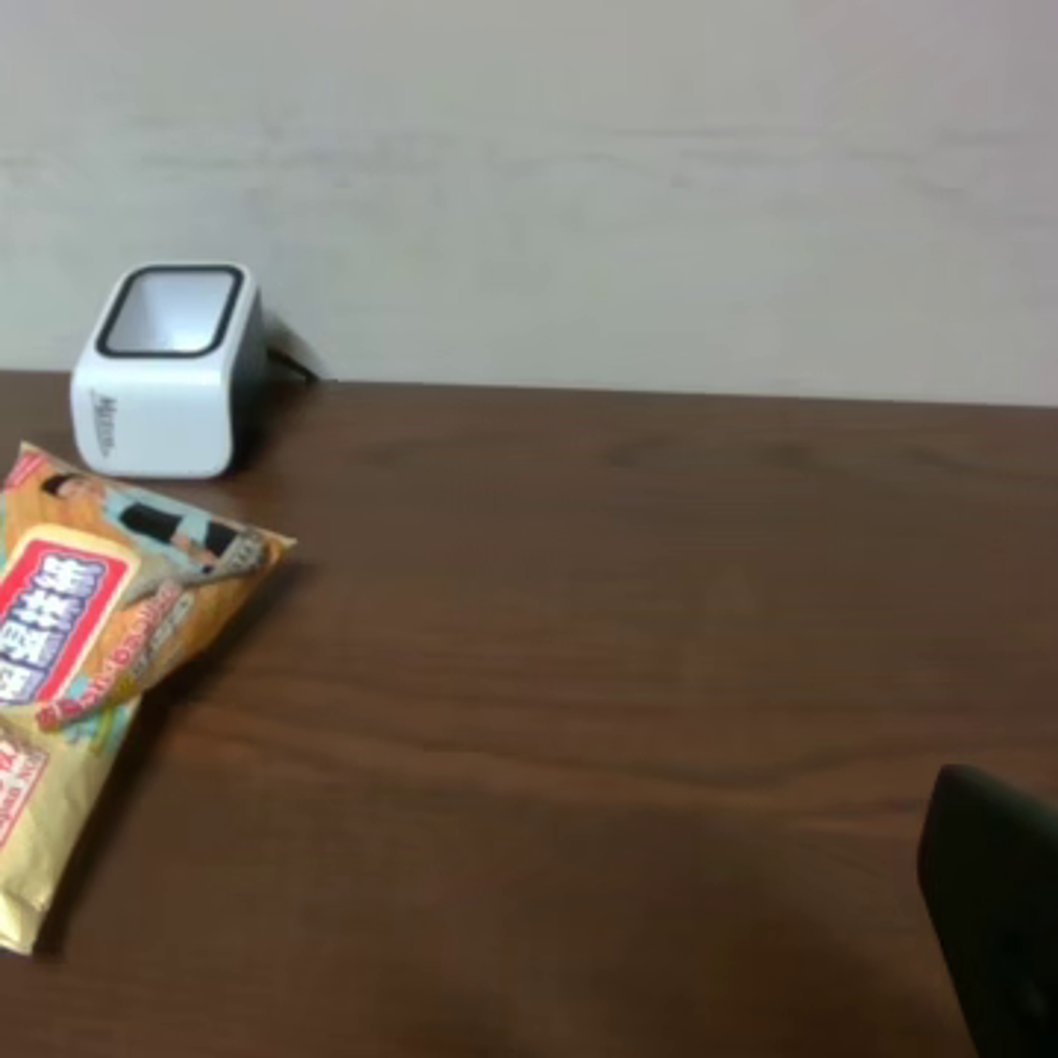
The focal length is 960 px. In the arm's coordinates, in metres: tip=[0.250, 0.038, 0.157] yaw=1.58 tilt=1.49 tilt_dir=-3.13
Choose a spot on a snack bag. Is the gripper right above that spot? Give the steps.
Snack bag: at (101, 583)
Where the gripper would land: below the picture
Gap right in the picture: about -0.119 m
Gap up in the picture: about 0.222 m
Picture right, in the arm's axes = (cos(yaw), sin(yaw)) = (cos(1.58), sin(1.58)) = (-0.009, 1.000)
Picture up, in the arm's axes = (-sin(yaw), cos(yaw)) = (-1.000, -0.009)
Move = gap right * picture right + gap up * picture up = -0.119 * (-0.009, 1.000) + 0.222 * (-1.000, -0.009) = (-0.221, -0.121) m
New position = tip + move = (0.250, 0.038) + (-0.221, -0.121) = (0.029, -0.083) m
Length of the move = sqrt((-0.221)^2 + (-0.121)^2) = 0.252 m
Lined up (within 0.02 m)? 0.252 >= 0.02, so no
